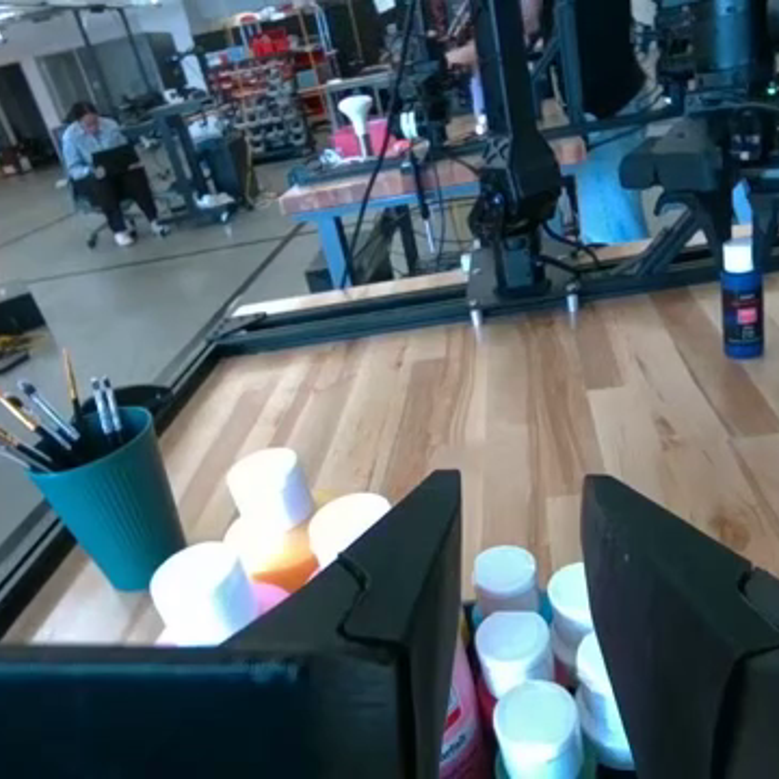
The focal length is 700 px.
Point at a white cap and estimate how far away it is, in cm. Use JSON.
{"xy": [535, 713], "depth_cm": 21.9}
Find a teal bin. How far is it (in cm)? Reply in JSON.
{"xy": [107, 496], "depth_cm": 43.2}
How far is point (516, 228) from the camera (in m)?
0.75
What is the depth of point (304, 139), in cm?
492.4
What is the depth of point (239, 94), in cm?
473.6
